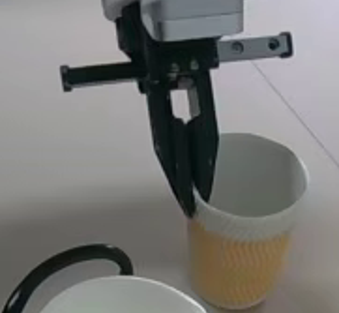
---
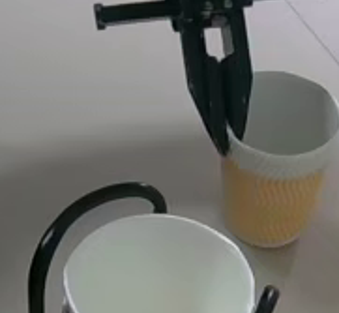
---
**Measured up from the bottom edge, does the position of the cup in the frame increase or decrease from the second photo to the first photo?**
decrease

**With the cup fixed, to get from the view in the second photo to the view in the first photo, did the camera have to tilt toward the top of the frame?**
yes

